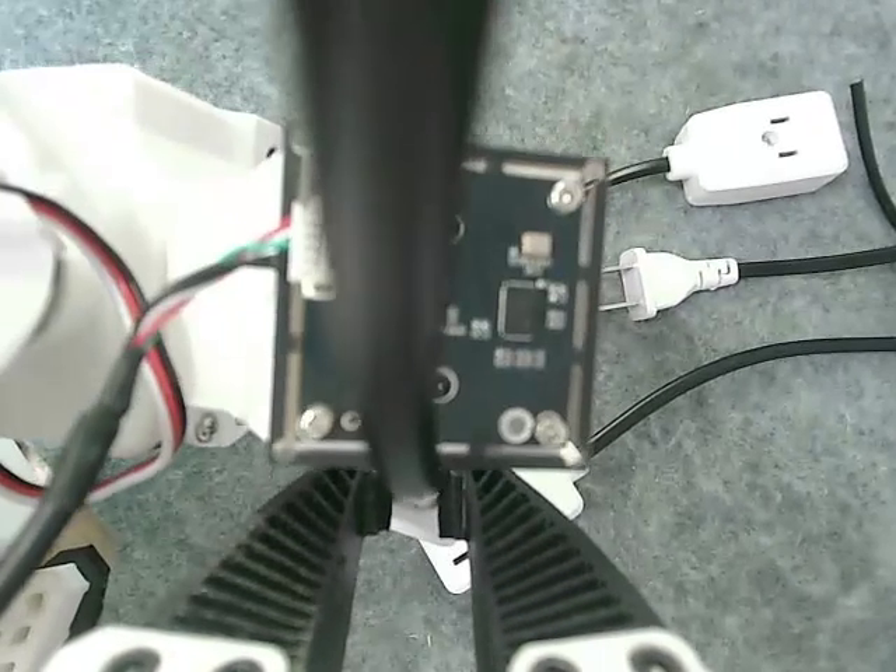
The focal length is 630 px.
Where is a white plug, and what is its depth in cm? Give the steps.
Location: (758, 150)
Edges: (669, 164), (842, 137)
Size in pixels = sqrt((842 - 669)^2 + (164 - 137)^2) = 175 px
Actual size ≈ 5.6 cm
Distance = focal length * actual size / size in pixels = 630 * 5.6 / 175 = 20.2 cm
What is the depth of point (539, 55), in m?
0.232
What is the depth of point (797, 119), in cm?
20.9
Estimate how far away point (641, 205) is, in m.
0.226
